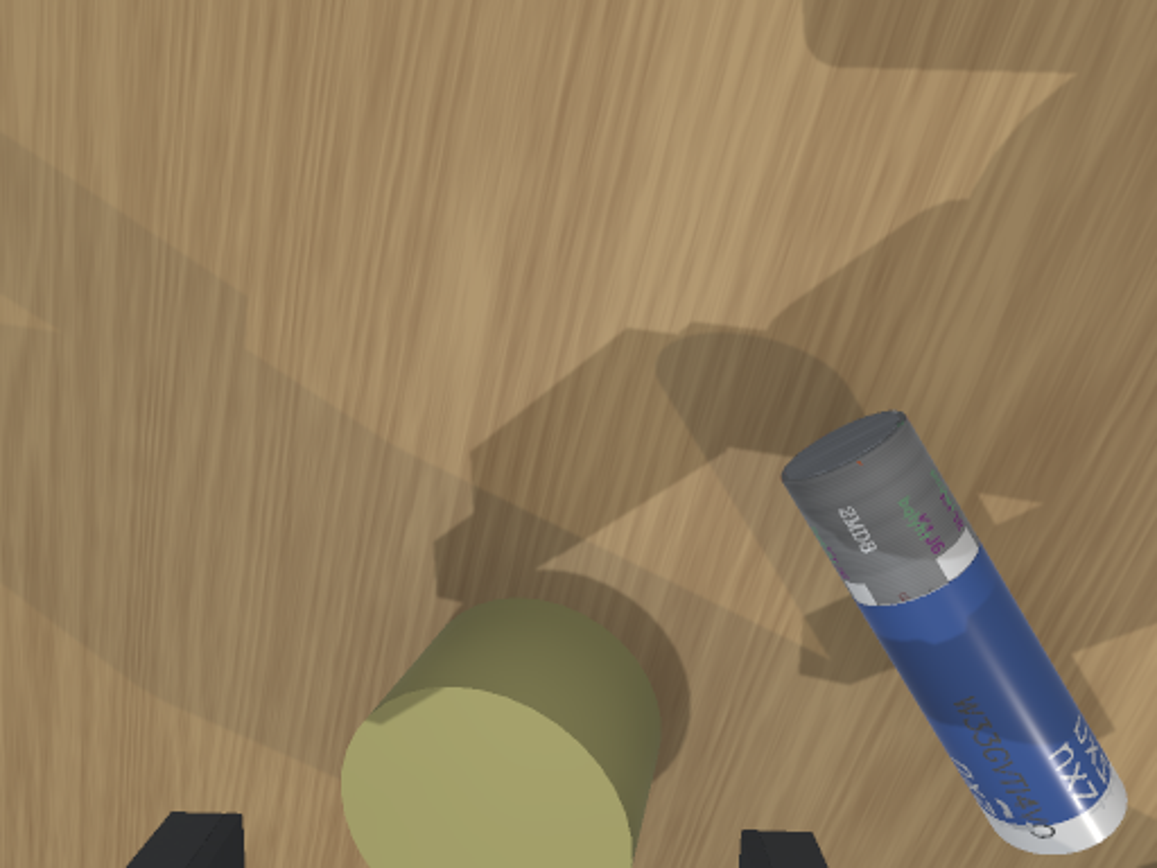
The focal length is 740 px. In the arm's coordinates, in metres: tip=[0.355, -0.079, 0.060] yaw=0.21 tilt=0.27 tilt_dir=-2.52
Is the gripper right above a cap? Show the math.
Cap: pixel (507, 747)
Where the gripper would land: (538, 758)
Gap right in the picture ≈ -0.005 m
Gap up in the picture ≈ 0.001 m
Picture right, in the arm's axes = (cos(yaw), sin(yaw)) = (cos(0.21), sin(0.21)) = (0.978, 0.208)
Picture up, in the arm's axes = (-sin(yaw), cos(yaw)) = (-0.208, 0.978)
Move = gap right · picture right + gap up · picture up = -0.005 · (0.978, 0.208) + 0.001 · (-0.208, 0.978) = (-0.005, 0.000) m
New position = tip + move = (0.355, -0.079) + (-0.005, 0.000) = (0.350, -0.079) m
Distance to move = √((-0.005)² + 0.000²) = 0.005 m
Lined up (within 0.02 m)? 0.005 < 0.02, so yes
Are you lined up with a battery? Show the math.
Battery: pixel (957, 634)
Where the gripper would land: (538, 758)
Gap right in the picture ≈ 0.060 m
Gap up in the picture ≈ 0.027 m
Picture right, in the arm's axes = (cos(yaw), sin(yaw)) = (cos(0.21), sin(0.21)) = (0.978, 0.208)
Picture up, in the arm's axes = (-sin(yaw), cos(yaw)) = (-0.208, 0.978)
Move = gap right · picture right + gap up · picture up = 0.060 · (0.978, 0.208) + 0.027 · (-0.208, 0.978) = (0.053, 0.039) m
New position = tip + move = (0.355, -0.079) + (0.053, 0.039) = (0.408, -0.040) m
Distance to move = √(0.053² + 0.039²) = 0.066 m
Lined up (within 0.02 m)? 0.066 ≥ 0.02, so no
